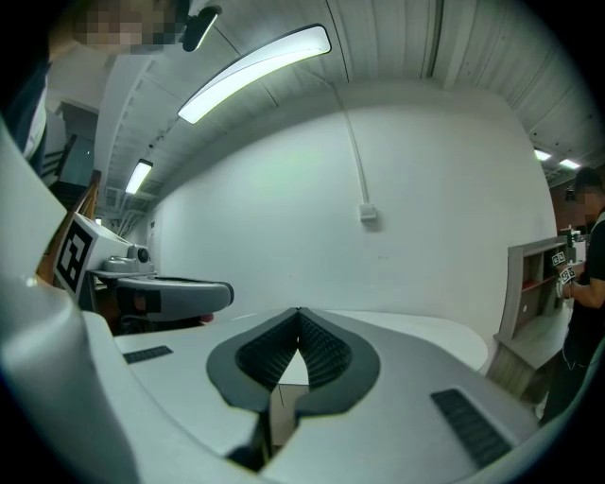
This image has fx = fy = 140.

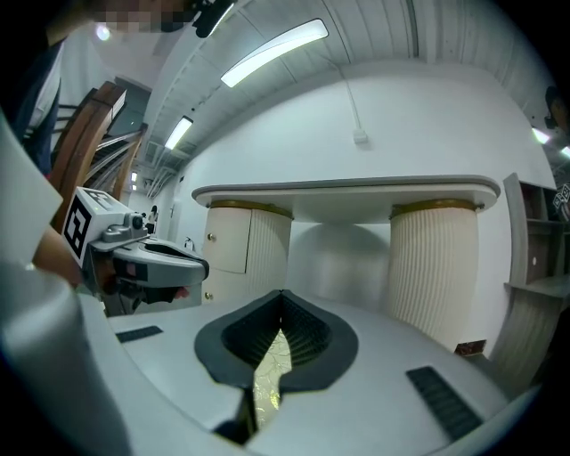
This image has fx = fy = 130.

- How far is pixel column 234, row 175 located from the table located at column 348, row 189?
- Approx. 145.2 centimetres.
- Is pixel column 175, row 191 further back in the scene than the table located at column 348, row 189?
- Yes.
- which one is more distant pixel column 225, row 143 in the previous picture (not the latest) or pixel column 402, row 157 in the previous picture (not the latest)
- Pixel column 225, row 143 in the previous picture (not the latest).
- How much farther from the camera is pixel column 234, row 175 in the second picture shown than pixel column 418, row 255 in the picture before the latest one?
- 78.6 centimetres.
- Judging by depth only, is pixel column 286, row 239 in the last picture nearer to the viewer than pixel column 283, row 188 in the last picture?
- No.
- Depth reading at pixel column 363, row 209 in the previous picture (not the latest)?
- Approx. 76.9 centimetres.
